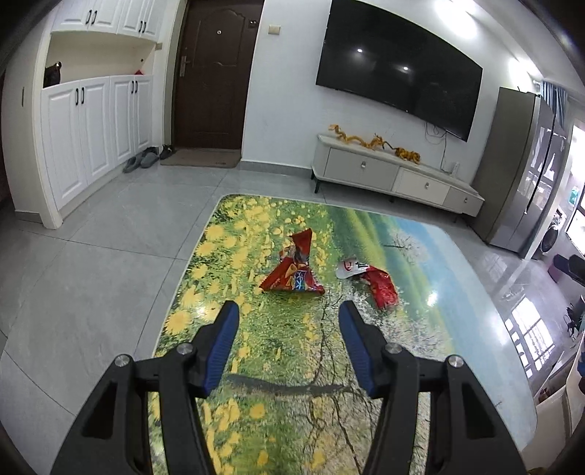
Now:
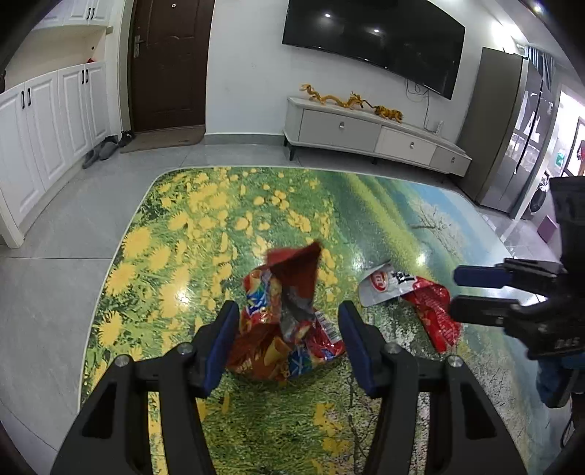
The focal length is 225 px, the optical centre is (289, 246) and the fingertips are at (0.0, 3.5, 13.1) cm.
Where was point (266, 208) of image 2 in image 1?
[292, 225]
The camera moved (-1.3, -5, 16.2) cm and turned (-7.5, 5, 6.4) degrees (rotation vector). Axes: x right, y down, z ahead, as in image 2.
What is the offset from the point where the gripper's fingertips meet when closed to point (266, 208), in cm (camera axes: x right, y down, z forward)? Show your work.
Match in image 1: (292, 225)
Lens distortion: too large to triangulate
Estimated depth ~ 23.8 cm
Right of the camera = (x - centre x) * depth / focal length = (266 - 289) * 23.8 / 225 = -2.4 cm
Down from the camera = (y - centre y) * depth / focal length = (208 - 246) * 23.8 / 225 = -4.0 cm
Offset = (right, down, depth) - fingertips = (-2.4, -4.0, 23.8) - (0.0, 3.5, 13.1) = (-2.4, -7.5, 10.7) cm
Between the fingers? no
